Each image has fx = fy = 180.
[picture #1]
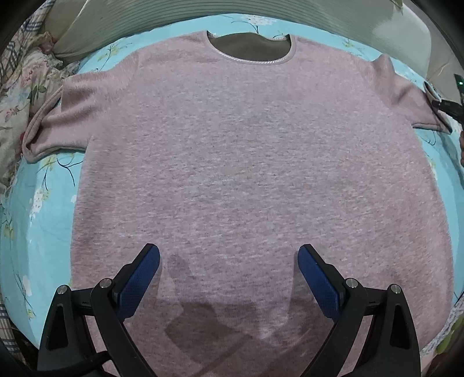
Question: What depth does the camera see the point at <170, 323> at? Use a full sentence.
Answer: Relative to the camera, the point at <170, 323> sits at a depth of 10 cm.

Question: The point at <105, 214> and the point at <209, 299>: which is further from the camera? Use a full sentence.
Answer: In this photo, of the point at <105, 214> and the point at <209, 299>, the more distant one is the point at <105, 214>.

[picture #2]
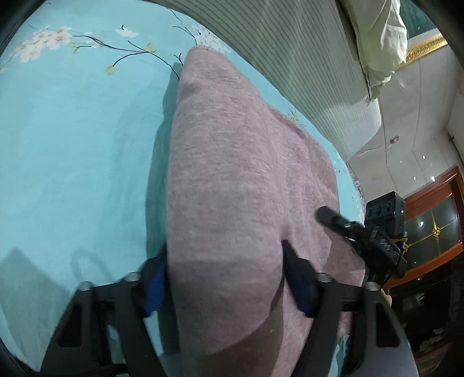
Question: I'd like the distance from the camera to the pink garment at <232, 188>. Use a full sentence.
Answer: The camera sees the pink garment at <232, 188> at a depth of 9 cm.

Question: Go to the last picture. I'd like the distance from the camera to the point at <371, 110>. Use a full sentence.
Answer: The point at <371, 110> appears at a camera distance of 47 cm.

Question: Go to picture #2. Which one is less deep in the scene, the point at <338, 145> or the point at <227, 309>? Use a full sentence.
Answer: Of the point at <338, 145> and the point at <227, 309>, the one in front from the camera's view is the point at <227, 309>.

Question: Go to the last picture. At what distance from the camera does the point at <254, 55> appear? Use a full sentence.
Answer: The estimated depth of the point at <254, 55> from the camera is 26 cm.

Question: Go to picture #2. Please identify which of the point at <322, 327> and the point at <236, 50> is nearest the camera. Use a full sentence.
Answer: In the comparison between the point at <322, 327> and the point at <236, 50>, the closer to the camera is the point at <322, 327>.

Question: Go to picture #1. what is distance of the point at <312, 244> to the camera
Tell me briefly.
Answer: The camera depth at the point at <312, 244> is 12 cm.

